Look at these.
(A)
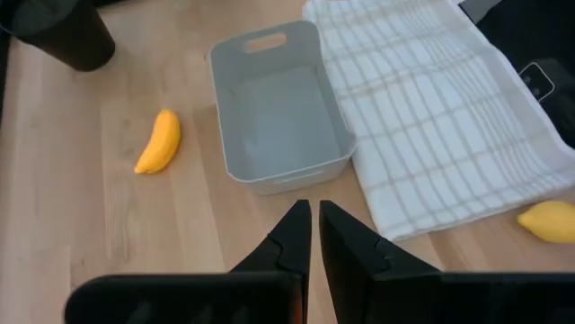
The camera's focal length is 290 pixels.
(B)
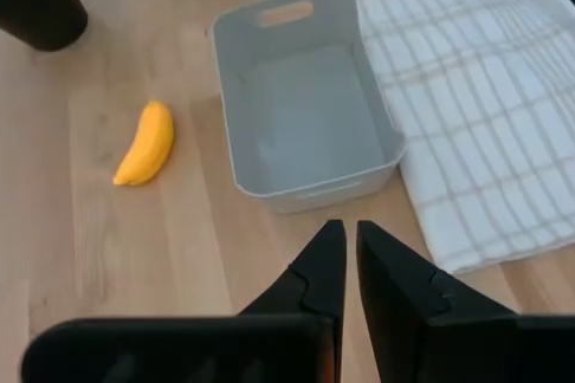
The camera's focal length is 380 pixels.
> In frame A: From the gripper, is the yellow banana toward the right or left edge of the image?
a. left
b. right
a.
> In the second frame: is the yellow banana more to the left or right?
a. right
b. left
b.
